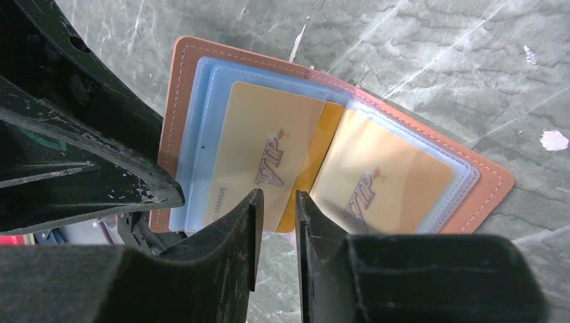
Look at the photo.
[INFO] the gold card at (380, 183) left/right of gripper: right
